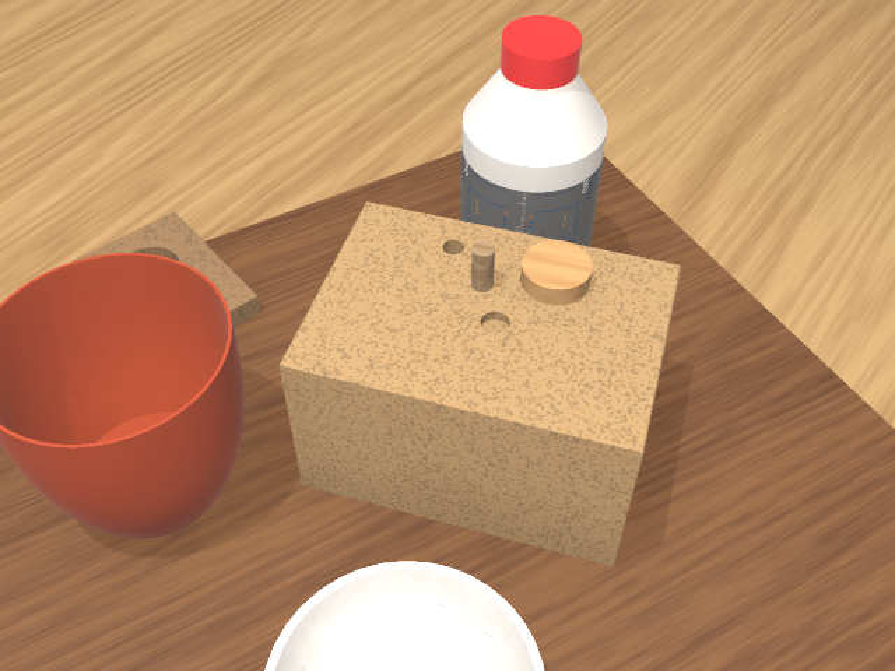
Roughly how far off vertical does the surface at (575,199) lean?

0°.

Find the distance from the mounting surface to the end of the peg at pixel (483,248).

1.7 centimetres.

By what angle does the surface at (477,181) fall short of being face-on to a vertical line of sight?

90°.

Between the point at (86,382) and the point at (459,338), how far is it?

15.2 centimetres.

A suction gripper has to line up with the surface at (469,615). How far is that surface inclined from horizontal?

57°.

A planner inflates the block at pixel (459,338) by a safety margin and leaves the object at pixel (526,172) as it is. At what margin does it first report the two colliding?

2.2 centimetres.

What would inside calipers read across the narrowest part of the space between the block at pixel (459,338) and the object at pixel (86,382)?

1.6 centimetres.

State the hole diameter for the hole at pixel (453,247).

0.8 centimetres.

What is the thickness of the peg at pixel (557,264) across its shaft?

2.5 centimetres.

